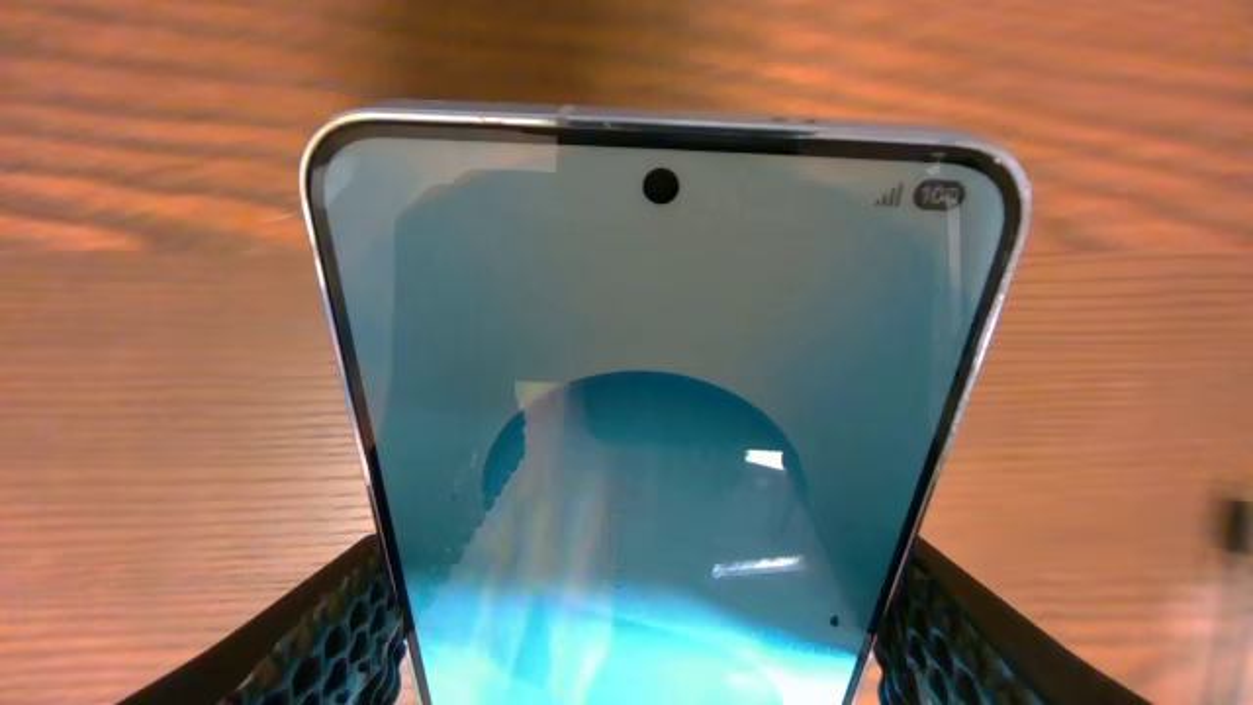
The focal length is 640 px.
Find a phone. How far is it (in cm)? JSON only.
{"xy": [662, 306], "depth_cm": 7.1}
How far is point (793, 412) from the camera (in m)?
0.08
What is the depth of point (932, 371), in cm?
7.3
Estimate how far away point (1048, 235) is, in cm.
23.7
